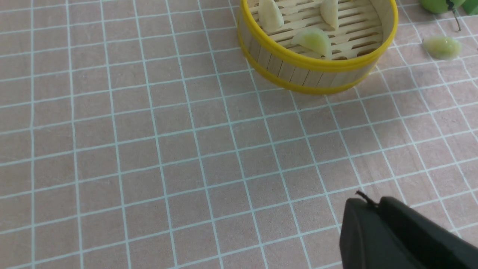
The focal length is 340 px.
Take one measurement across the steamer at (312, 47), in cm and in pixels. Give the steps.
True size ~ 20.5 cm
Edge pixels: (240, 47), (387, 47)
Size in the image = 387 - 240 = 147 px
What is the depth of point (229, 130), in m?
0.45
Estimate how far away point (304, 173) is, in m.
0.44
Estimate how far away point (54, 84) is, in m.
0.45
